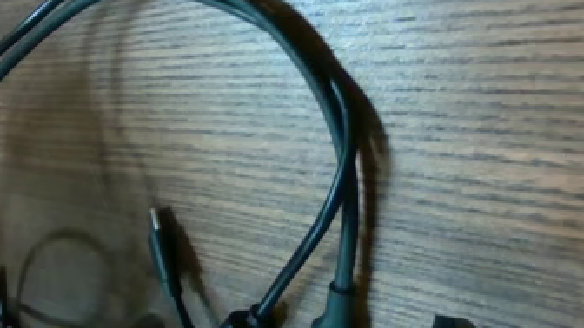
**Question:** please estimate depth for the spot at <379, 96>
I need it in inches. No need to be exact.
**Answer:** 5 in

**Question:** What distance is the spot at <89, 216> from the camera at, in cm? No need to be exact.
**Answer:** 21 cm

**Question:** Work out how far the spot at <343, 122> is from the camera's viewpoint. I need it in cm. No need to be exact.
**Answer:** 13 cm

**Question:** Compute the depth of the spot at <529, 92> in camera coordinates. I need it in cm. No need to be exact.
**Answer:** 11 cm

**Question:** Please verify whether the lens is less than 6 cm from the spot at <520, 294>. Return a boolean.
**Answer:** false

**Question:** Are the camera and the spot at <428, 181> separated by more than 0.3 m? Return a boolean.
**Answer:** false

